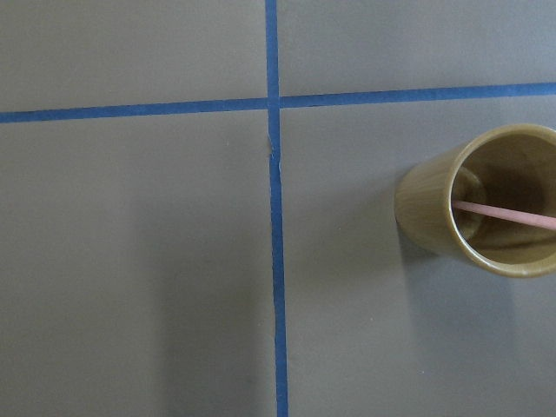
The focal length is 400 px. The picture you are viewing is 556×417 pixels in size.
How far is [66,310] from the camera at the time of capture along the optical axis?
1.207 feet

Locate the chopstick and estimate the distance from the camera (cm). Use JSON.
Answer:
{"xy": [509, 215], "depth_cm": 24.6}

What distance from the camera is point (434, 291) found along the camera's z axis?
0.345 metres

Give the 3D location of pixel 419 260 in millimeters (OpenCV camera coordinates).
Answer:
(121, 46, 346)

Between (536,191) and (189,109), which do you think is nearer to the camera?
(536,191)

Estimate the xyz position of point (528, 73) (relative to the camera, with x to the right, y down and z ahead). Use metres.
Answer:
(0.211, -0.113, 0.338)

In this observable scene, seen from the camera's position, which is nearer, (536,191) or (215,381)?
(536,191)

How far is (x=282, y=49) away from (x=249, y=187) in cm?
12.5

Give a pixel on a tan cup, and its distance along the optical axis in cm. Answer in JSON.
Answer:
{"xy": [433, 204], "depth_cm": 23.9}

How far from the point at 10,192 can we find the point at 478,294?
0.428m

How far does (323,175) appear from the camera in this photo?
35.1 centimetres

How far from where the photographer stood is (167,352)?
362 mm

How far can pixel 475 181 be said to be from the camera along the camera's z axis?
1.086 ft

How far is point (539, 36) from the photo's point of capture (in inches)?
13.29

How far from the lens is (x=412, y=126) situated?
1.133 ft

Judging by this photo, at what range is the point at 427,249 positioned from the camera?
345 millimetres

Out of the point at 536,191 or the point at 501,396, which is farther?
the point at 501,396

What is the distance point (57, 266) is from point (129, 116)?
0.498 feet

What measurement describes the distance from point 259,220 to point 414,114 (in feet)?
0.534
